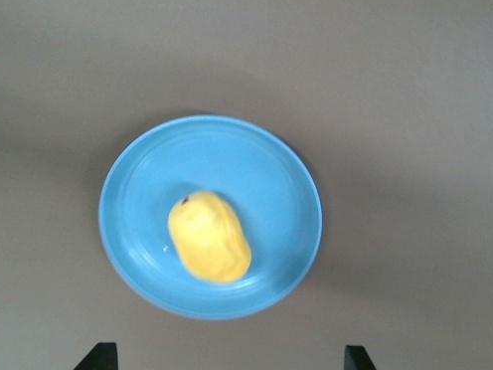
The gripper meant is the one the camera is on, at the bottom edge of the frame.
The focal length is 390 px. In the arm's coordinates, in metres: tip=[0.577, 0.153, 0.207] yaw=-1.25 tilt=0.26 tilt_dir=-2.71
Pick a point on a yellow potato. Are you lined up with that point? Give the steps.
Yellow potato: pixel (203, 223)
Where the gripper would land: (238, 198)
Gap right in the image ~ -0.028 m
Gap up in the image ~ -0.006 m
Image right, in the arm's axes = (cos(yaw), sin(yaw)) = (cos(-1.25), sin(-1.25)) = (0.315, -0.949)
Image up, in the arm's axes = (-sin(yaw), cos(yaw)) = (0.949, 0.315)
Move = gap right * image right + gap up * image up = -0.028 * (0.315, -0.949) + (-0.006) * (0.949, 0.315) = (-0.015, 0.025) m
Target = tip + move = (0.577, 0.153) + (-0.015, 0.025) = (0.562, 0.178) m
Distance to move = sqrt((-0.015)**2 + 0.025**2) = 0.029 m
Lined up (within 0.02 m)? 0.029 >= 0.02, so no
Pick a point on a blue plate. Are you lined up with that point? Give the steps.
Blue plate: pixel (223, 155)
Where the gripper would land: (238, 198)
Gap right in the image ~ -0.013 m
Gap up in the image ~ 0.040 m
Image right, in the arm's axes = (cos(yaw), sin(yaw)) = (cos(-1.25), sin(-1.25)) = (0.315, -0.949)
Image up, in the arm's axes = (-sin(yaw), cos(yaw)) = (0.949, 0.315)
Move = gap right * image right + gap up * image up = -0.013 * (0.315, -0.949) + 0.040 * (0.949, 0.315) = (0.034, 0.025) m
Target = tip + move = (0.577, 0.153) + (0.034, 0.025) = (0.611, 0.178) m
Distance to move = sqrt(0.034**2 + 0.025**2) = 0.042 m
Lined up (within 0.02 m)? 0.042 >= 0.02, so no
